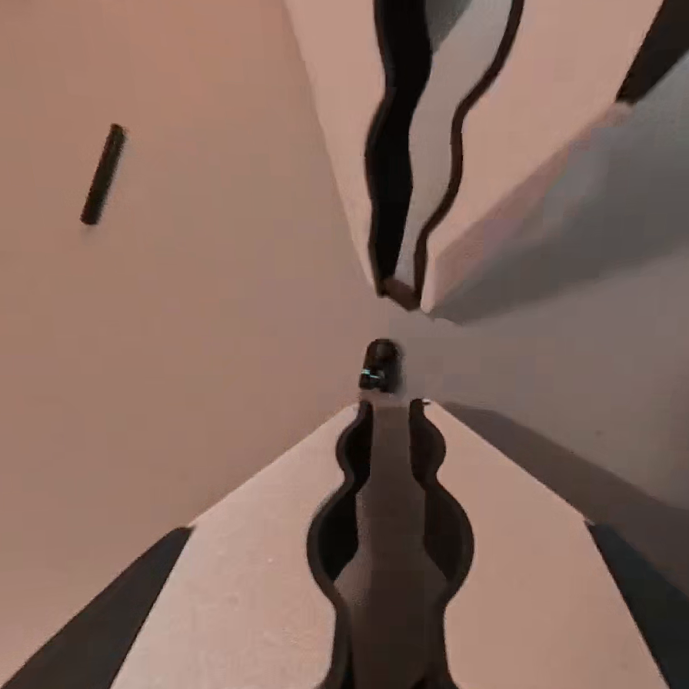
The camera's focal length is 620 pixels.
Prompt: What distance is pixel (530,200) from the camera at in mm? Answer in JSON.
Response: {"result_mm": 120}

Prompt: For my depth test, please say which of pixel (674,445) and pixel (95,161) is the farther object. Answer in JSON.
Response: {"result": "pixel (95,161)"}

Prompt: When you look at this photo, can you tell me which of the two, pixel (354,412) or pixel (437,339), is positioned farther away from the camera that took it? Answer in JSON.
Response: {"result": "pixel (437,339)"}

Prompt: So how far away from us is pixel (144,418) in this picture in mm? Answer in JSON.
Response: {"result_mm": 164}

